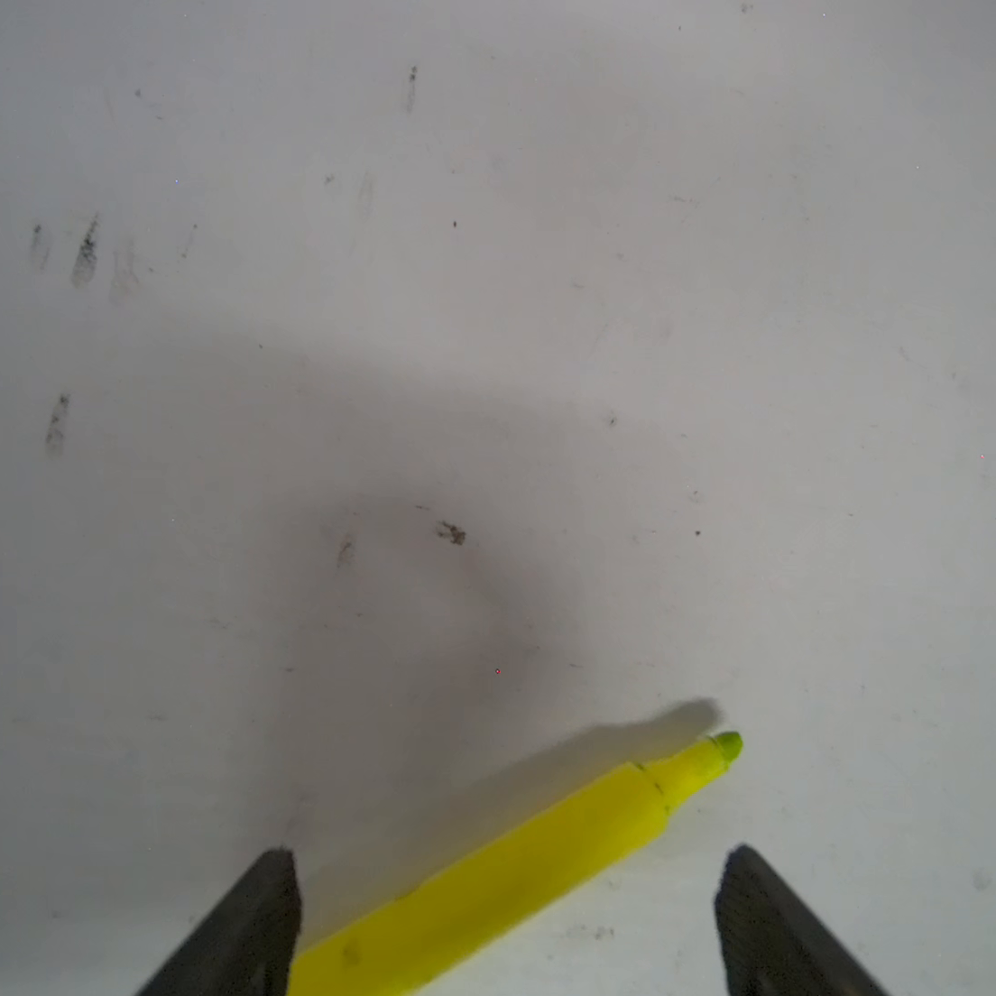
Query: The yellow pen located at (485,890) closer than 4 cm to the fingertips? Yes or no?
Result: yes
